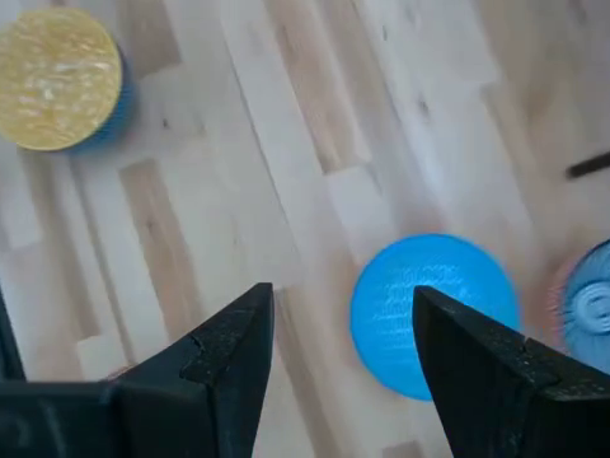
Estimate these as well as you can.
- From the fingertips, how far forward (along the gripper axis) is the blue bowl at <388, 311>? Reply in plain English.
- The gripper's remaining advance to be level with the blue bowl at <388, 311> is 15.8 centimeters.
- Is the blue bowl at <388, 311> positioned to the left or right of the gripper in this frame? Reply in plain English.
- The blue bowl at <388, 311> is positioned to the gripper's right.
